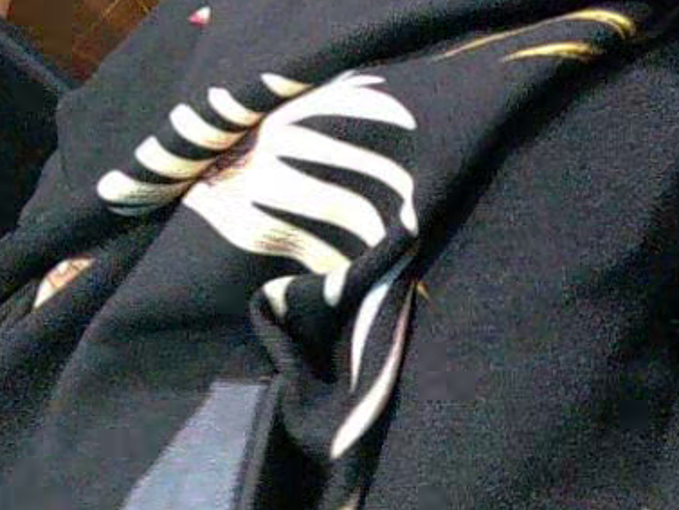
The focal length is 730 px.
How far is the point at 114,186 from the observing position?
0.136 meters

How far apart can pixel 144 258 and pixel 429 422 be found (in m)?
0.056

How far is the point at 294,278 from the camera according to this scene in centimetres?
10.4

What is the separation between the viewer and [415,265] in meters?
0.096

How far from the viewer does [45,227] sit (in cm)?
14.8

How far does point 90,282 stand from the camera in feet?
0.429

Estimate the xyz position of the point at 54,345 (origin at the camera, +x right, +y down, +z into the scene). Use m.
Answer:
(-0.047, 0.015, 0.127)

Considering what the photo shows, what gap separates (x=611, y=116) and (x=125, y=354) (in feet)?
0.253

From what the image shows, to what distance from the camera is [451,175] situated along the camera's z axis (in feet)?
0.301

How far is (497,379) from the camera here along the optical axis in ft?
0.271

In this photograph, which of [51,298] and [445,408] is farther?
[51,298]

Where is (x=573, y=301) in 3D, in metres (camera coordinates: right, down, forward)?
(0.028, 0.006, 0.085)

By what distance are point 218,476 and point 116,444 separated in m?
0.035

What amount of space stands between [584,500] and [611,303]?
2.3 cm

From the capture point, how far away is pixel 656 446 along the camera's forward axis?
0.084 metres

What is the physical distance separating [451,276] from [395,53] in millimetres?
34

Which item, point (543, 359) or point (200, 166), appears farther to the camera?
point (200, 166)

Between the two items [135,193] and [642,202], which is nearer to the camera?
[642,202]

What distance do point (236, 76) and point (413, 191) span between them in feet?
0.161

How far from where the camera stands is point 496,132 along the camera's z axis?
0.300 feet

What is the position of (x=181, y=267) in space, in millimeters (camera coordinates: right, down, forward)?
(-23, 2, 110)
